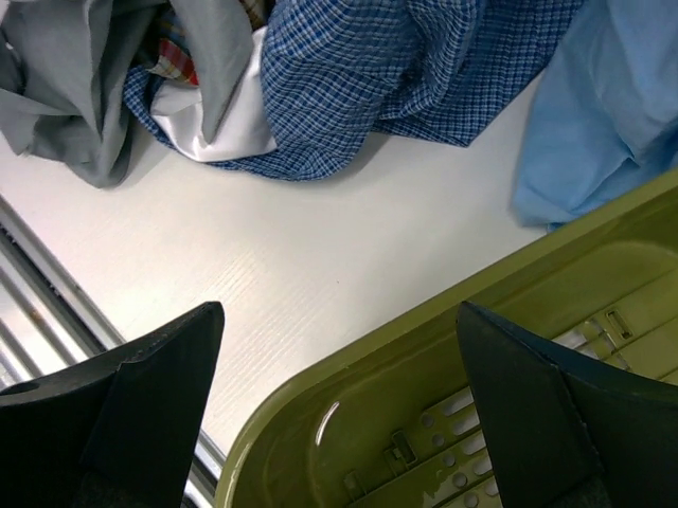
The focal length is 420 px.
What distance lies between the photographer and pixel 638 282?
334 mm

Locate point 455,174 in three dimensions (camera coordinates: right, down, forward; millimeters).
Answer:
(105, -79, 389)

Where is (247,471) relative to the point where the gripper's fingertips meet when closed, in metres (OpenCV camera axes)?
(-0.043, 0.079, 0.042)

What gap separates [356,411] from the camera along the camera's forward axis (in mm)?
332

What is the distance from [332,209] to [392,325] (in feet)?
0.702

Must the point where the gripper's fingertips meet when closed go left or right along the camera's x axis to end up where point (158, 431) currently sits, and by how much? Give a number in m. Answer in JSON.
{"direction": "left", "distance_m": 0.043}

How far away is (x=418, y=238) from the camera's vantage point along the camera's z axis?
0.379 m

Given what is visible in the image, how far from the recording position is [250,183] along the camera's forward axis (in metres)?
0.403

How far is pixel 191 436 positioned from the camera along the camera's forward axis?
0.121 meters

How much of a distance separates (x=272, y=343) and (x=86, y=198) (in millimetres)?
243

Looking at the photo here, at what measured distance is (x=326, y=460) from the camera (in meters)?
0.326

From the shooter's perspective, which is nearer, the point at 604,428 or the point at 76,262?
the point at 604,428

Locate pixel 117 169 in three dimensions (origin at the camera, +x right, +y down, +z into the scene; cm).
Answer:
(-22.4, -8.8, 40.7)

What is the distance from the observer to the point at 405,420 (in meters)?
0.327

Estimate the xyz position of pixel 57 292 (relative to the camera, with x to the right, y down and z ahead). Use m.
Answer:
(-0.274, 0.033, 0.394)

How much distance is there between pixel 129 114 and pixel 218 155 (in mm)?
133

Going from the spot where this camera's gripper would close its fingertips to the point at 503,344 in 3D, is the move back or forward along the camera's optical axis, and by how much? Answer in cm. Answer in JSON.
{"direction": "back", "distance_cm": 4.2}

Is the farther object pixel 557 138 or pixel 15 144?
pixel 15 144

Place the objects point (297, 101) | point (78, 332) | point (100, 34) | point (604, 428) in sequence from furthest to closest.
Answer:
1. point (78, 332)
2. point (100, 34)
3. point (297, 101)
4. point (604, 428)

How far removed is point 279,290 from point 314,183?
107mm

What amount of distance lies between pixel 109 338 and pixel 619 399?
1.344ft

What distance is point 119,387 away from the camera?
0.272ft

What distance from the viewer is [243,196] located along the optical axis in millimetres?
401

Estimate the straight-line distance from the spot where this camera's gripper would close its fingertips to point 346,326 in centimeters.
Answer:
22.0

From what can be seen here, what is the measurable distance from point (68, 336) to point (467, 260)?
37.2cm

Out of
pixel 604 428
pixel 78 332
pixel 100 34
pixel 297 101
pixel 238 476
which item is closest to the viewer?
pixel 604 428

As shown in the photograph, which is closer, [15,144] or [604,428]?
[604,428]
